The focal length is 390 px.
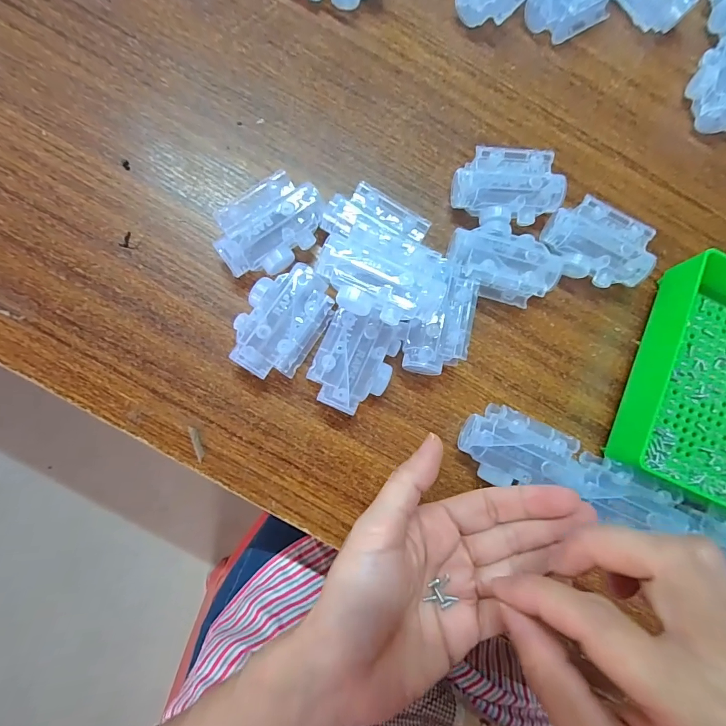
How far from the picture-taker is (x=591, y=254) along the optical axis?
0.835 feet

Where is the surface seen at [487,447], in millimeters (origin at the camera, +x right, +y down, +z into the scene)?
(73, 49, 226)

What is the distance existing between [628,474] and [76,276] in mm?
352

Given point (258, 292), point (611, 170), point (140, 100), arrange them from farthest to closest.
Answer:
point (611, 170) → point (140, 100) → point (258, 292)

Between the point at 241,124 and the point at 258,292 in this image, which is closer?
the point at 258,292

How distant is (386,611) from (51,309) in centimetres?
24.7

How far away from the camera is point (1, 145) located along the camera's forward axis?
0.782ft

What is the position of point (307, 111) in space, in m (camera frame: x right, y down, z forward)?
(-0.038, -0.172, 0.266)

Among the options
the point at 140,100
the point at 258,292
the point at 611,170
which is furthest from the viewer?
the point at 611,170

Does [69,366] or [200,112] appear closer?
[69,366]

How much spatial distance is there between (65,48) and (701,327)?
1.505 ft

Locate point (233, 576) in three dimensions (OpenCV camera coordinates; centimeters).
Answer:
(-12.7, 21.0, 38.2)

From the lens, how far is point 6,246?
0.760 ft

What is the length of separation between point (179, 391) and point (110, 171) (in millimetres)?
147

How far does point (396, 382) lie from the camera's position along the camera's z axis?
0.252 m

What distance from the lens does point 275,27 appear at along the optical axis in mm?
270

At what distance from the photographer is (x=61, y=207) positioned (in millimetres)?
239

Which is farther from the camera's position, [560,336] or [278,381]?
[560,336]

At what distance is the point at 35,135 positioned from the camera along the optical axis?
0.242 metres

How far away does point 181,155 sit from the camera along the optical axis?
25.0 centimetres

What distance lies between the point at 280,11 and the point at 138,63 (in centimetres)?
10.3

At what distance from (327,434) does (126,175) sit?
20.7 centimetres

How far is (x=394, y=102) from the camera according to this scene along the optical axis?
0.274 m
